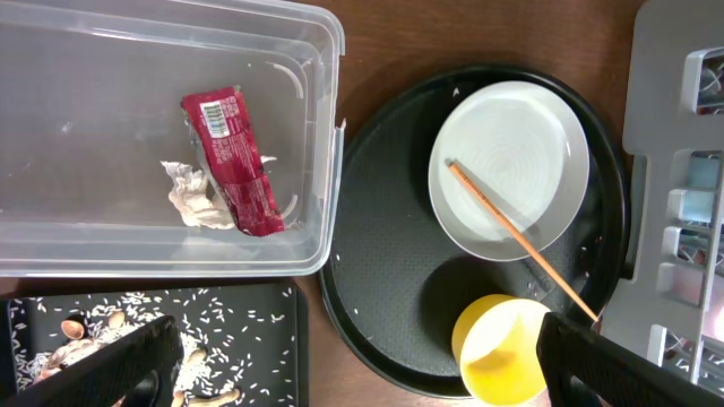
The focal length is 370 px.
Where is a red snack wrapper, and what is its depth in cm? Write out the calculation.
Position in the image: (232, 159)
Edges: (209, 92), (255, 235)
Apparent size = sqrt((255 - 209)^2 + (235 - 92)^2) = 150 px
Real size: about 13.4 cm
Distance = focal length * real size / apparent size = 370 * 13.4 / 150 = 33.1 cm
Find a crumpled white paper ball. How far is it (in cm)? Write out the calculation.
Position in the image: (194, 197)
Edges: (171, 162), (214, 228)
Apparent size = sqrt((214 - 171)^2 + (228 - 162)^2) = 79 px
Real size: about 6.7 cm
Distance = focal length * real size / apparent size = 370 * 6.7 / 79 = 31.4 cm
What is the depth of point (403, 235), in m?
0.389
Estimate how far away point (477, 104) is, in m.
0.380
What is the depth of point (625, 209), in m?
0.419
